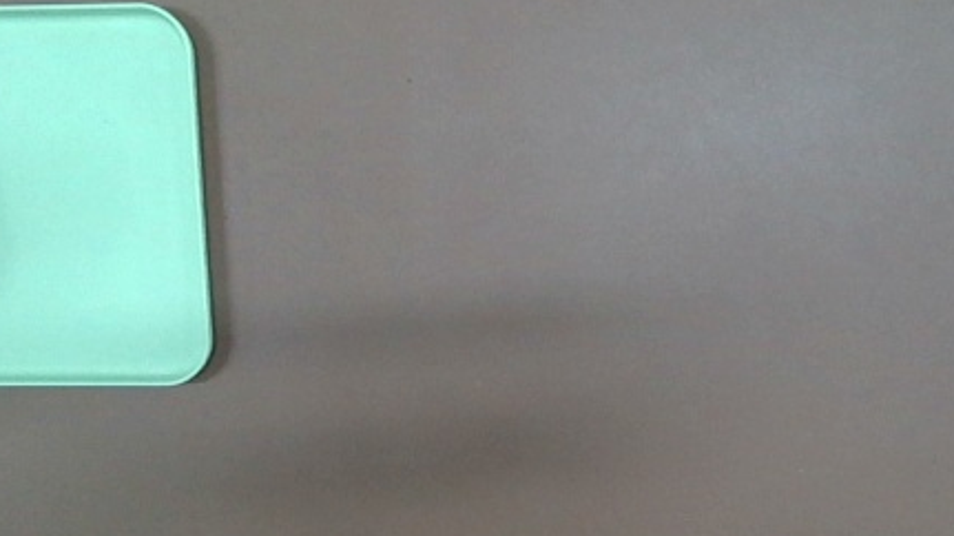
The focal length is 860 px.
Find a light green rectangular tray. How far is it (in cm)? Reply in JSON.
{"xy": [38, 255], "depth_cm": 60.9}
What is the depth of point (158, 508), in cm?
63.4
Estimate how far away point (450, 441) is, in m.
0.618
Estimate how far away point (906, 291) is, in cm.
59.1
